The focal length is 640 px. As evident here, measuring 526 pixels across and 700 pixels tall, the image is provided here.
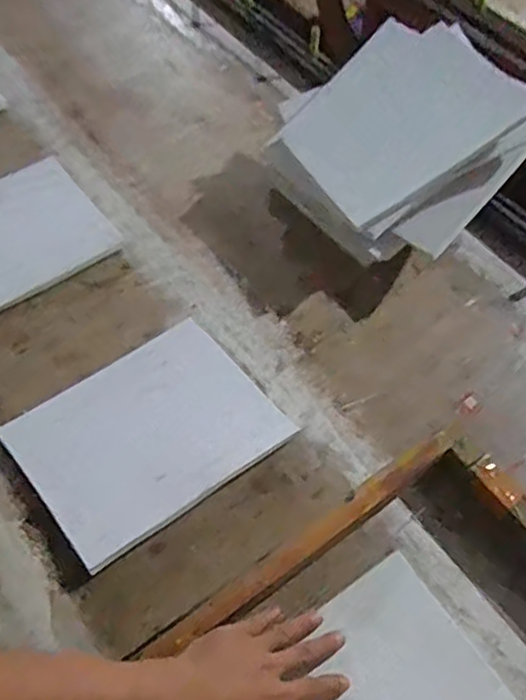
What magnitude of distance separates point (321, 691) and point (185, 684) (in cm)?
15.7

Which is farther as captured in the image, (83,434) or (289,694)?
(83,434)

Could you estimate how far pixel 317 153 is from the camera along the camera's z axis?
2.771 ft

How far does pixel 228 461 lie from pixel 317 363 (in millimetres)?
171

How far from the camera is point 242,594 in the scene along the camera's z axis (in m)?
0.601

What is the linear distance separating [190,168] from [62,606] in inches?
24.03

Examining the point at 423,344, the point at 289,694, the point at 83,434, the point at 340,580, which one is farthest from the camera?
the point at 423,344

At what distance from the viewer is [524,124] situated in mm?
772

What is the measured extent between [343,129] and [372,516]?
50.3cm

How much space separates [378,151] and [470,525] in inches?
18.70

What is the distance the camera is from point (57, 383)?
768mm

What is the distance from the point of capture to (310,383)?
784 mm

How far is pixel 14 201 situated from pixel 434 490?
67.3 centimetres

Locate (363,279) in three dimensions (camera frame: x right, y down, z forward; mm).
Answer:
(135, -94, 862)

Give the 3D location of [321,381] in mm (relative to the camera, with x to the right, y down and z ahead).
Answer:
(72, 39, 785)

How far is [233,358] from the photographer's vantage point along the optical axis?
2.610 feet

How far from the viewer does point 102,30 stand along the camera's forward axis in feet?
3.717

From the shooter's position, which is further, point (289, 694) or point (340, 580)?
point (340, 580)

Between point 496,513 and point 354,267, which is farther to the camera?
point 354,267

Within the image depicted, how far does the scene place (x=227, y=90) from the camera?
3.415 feet

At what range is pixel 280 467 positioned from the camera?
722mm

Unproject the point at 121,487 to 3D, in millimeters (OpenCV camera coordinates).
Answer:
(-156, 152, 712)

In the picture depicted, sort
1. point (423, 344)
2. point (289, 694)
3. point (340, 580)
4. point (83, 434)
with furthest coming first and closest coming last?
point (423, 344) > point (83, 434) > point (340, 580) > point (289, 694)
